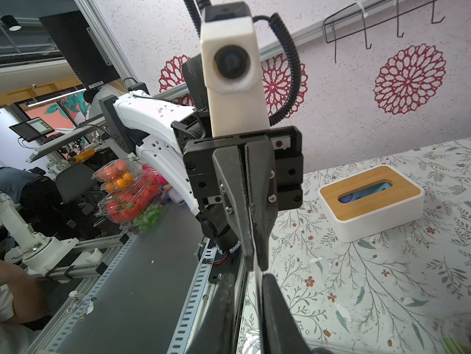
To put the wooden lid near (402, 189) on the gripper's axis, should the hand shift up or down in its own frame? down
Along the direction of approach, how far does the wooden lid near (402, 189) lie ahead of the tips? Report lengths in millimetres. 291
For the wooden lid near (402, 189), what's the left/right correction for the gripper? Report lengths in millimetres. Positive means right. +316
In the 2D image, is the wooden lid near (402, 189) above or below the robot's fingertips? above
